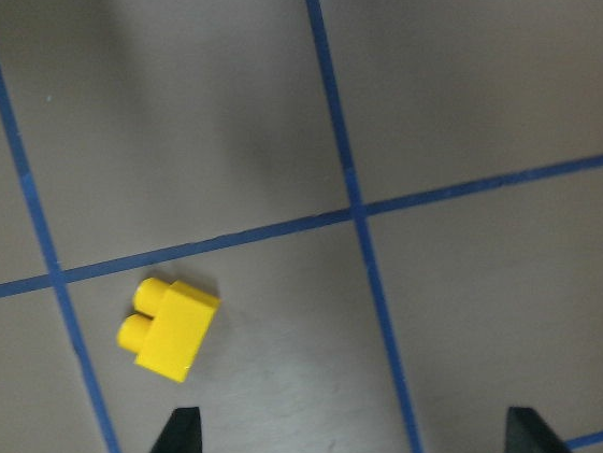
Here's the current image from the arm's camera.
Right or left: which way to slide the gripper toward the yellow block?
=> For the yellow block, it's left.
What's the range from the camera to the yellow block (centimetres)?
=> The camera is 36.6 centimeters from the yellow block.
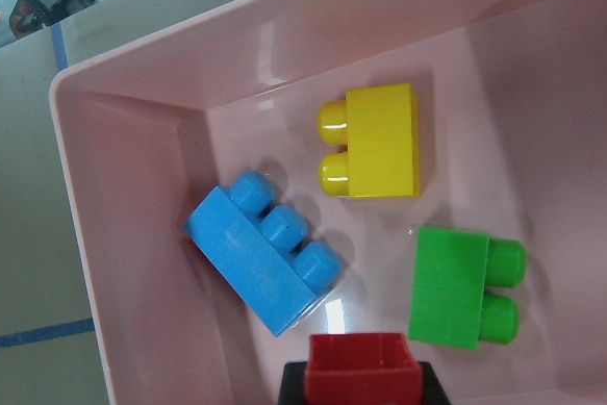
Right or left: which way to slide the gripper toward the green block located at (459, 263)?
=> For the green block located at (459, 263), it's right.
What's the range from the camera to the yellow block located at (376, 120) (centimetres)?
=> The camera is 27.3 centimeters from the yellow block located at (376, 120).
